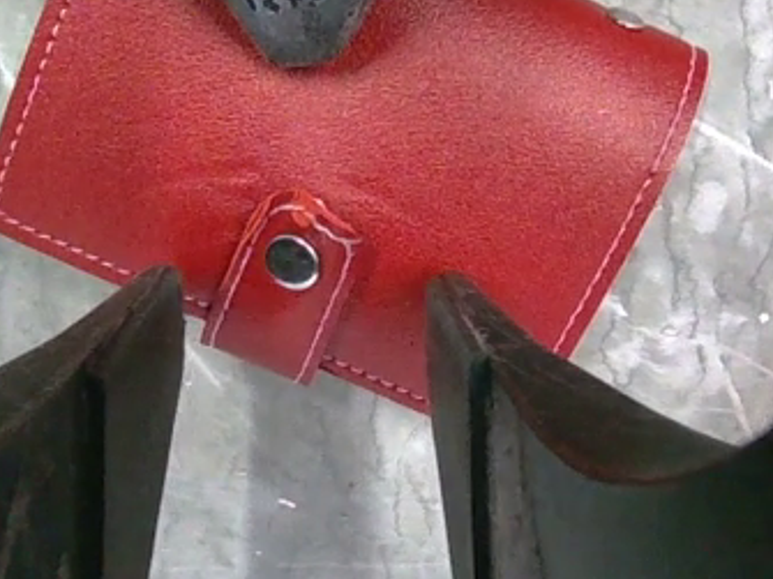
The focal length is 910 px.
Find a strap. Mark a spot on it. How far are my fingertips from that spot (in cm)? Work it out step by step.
Where the fingertips would meet: pixel (319, 278), depth ≈ 14.9 cm
Strap: pixel (291, 264), depth ≈ 15.3 cm
Forward = object depth - fingertip depth = 15.3 - 14.9 = 0.4 cm
Right of the fingertips ≈ -0.5 cm
Down from the fingertips ≈ -0.2 cm
Distance = √(forward² + right² + down²) = √(0.4² + (-0.5)² + (-0.2)²) = 0.7 cm
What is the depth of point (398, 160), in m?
0.15
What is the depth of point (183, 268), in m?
0.16
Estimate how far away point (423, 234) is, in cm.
15.6
